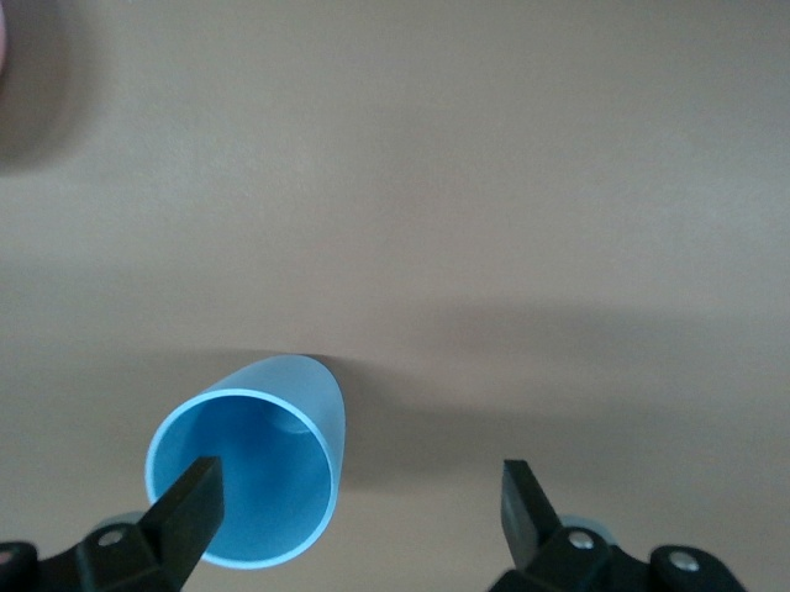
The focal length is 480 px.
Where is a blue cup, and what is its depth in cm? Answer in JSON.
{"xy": [273, 418], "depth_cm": 29.8}
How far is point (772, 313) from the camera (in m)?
0.287
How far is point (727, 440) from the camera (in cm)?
29.9
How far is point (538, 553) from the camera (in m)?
0.102
